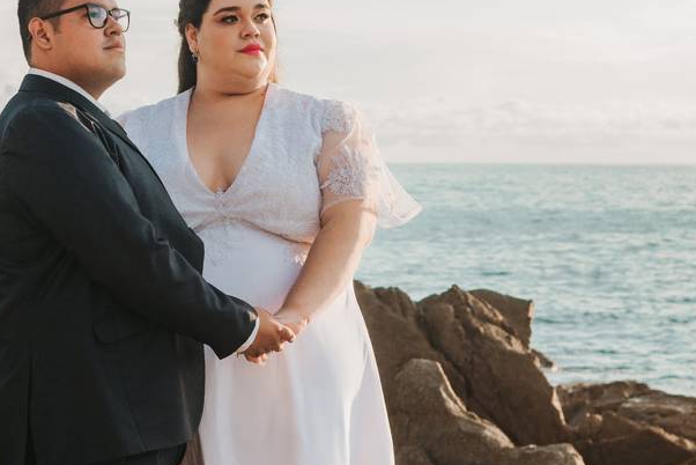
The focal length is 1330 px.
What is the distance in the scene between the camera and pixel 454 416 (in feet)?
28.6

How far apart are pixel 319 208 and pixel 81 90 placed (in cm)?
82

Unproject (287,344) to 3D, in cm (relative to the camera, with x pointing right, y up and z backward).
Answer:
(-16, -30, -356)

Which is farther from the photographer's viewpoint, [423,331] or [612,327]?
[612,327]

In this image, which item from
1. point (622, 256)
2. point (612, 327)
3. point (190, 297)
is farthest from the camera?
point (622, 256)

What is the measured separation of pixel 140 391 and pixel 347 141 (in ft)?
3.50

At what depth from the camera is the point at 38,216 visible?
9.91 feet

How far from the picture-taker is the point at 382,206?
391cm

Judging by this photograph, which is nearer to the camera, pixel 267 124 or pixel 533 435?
pixel 267 124

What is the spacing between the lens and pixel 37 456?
10.0 ft

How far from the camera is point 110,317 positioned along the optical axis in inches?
121

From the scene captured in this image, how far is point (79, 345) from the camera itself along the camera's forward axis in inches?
119

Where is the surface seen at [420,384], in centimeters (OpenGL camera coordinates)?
(48, -102, -890)

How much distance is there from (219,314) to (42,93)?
68 centimetres

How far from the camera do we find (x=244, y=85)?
3829 mm

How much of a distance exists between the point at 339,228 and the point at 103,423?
38.8 inches

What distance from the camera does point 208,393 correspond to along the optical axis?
3.58 meters

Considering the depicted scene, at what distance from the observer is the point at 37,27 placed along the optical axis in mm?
3261

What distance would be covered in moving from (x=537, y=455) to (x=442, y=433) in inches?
25.6

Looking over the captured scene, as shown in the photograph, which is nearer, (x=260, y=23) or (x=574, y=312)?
(x=260, y=23)

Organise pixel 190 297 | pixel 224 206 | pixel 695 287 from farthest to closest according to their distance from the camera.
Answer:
pixel 695 287 → pixel 224 206 → pixel 190 297

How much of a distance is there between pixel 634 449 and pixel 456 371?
149 centimetres

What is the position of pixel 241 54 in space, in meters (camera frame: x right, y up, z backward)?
(-0.30, 0.50, -3.78)
